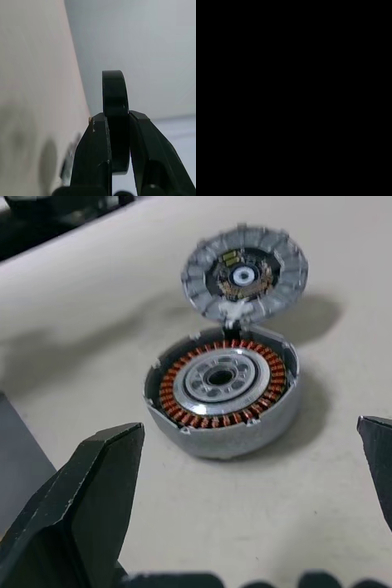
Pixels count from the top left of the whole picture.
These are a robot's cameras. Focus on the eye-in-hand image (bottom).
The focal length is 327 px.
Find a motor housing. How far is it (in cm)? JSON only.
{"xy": [222, 390], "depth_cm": 18.6}
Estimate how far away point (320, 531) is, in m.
0.146
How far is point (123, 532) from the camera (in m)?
0.083
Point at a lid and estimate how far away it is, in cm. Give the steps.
Pixel: (243, 273)
Edges: (190, 299), (300, 250)
Size in the image = √((300 - 190)² + (299 - 250)²) = 120 px
Real size ≈ 9.0 cm
Distance = focal length · real size / size in the image = 327 · 9.0 / 120 = 24.5 cm
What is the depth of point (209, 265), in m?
0.244
